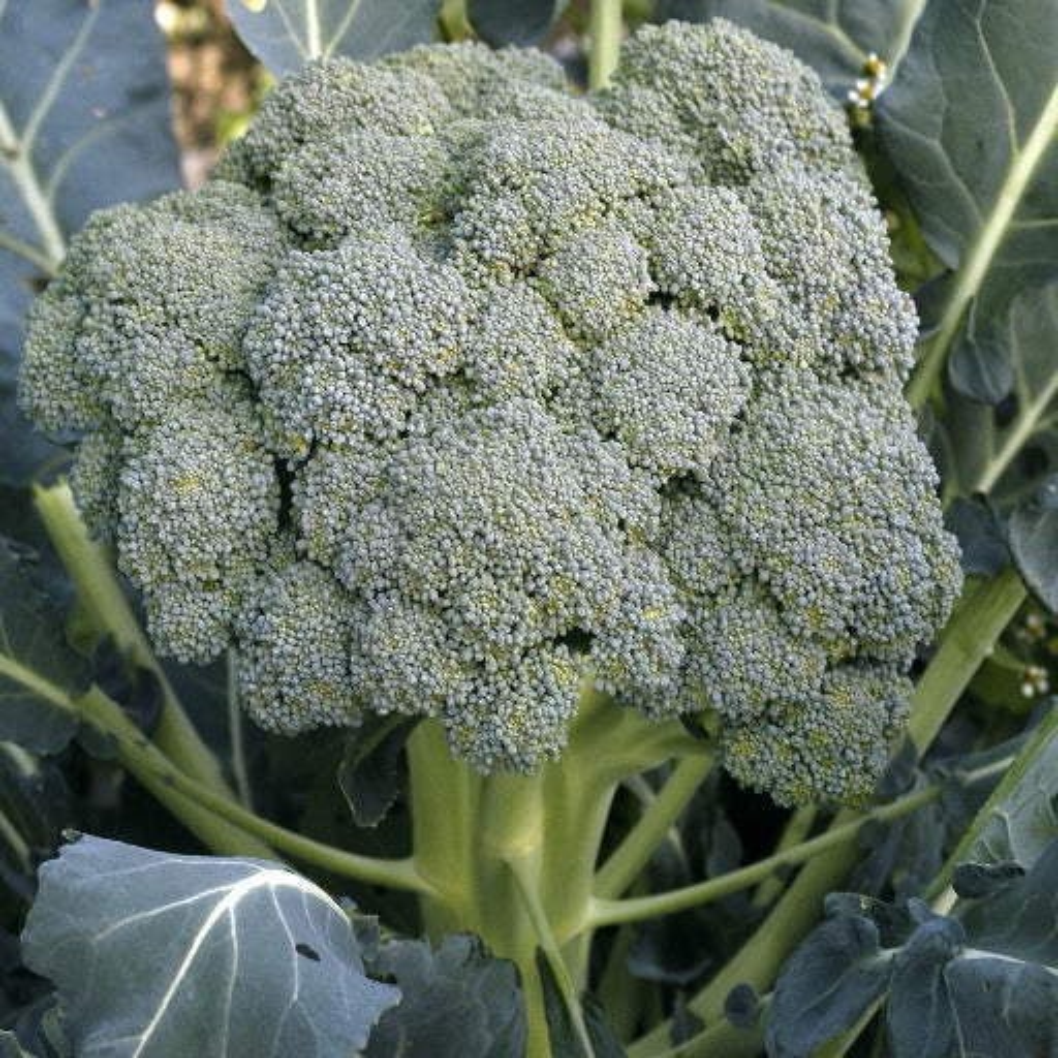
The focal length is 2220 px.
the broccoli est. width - 16.7 cm
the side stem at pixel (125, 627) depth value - 49.2 cm
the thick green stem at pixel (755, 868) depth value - 44.0 cm
